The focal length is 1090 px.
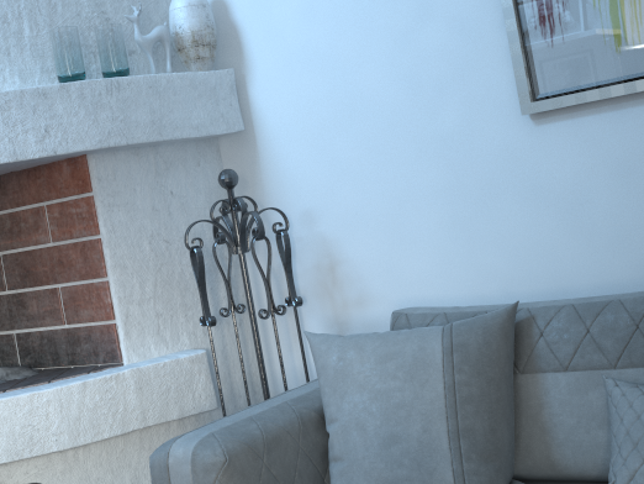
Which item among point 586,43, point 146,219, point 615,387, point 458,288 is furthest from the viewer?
point 146,219

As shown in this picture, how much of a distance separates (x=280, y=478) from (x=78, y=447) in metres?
1.23

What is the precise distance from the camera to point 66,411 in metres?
3.44

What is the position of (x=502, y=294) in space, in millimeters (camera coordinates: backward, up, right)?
(-3402, -159, 554)

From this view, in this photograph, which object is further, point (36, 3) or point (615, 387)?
point (36, 3)

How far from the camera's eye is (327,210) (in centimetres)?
375

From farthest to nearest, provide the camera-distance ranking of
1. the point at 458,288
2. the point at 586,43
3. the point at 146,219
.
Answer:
the point at 146,219, the point at 458,288, the point at 586,43

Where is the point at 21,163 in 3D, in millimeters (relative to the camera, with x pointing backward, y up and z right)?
(-3516, 254, -978)

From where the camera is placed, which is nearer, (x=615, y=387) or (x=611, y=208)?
(x=615, y=387)

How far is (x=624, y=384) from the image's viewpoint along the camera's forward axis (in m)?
2.42

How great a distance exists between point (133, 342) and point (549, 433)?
5.20 ft

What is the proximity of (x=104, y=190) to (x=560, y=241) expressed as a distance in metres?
1.49

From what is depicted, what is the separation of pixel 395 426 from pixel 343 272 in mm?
1268

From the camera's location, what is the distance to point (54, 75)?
11.8 feet

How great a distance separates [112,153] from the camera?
3.66 metres

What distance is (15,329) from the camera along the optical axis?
3.94 m

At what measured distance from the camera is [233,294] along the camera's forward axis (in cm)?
396

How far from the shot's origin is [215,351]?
152 inches

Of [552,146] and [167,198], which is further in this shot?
[167,198]

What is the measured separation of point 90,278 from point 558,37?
5.60ft

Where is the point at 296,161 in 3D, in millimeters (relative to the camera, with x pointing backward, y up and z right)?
(-3794, 281, -88)

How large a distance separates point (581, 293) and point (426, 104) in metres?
0.75

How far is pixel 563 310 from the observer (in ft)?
8.63
